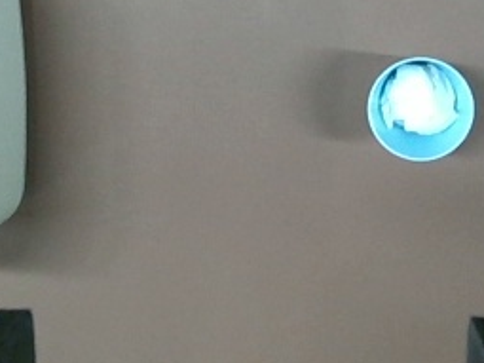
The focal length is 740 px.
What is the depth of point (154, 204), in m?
0.660
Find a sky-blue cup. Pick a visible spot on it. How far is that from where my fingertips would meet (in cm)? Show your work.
Where the fingertips would meet: pixel (252, 357), depth ≈ 16.4 cm
Sky-blue cup: pixel (416, 147), depth ≈ 57.7 cm
Forward = object depth - fingertip depth = 57.7 - 16.4 = 41.3 cm
Right of the fingertips ≈ 10.3 cm
Down from the fingertips ≈ -0.9 cm
Straight-line distance = √(forward² + right² + down²) = √(41.3² + 10.3² + (-0.9)²) = 42.6 cm
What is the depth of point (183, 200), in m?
0.658
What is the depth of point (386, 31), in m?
0.620
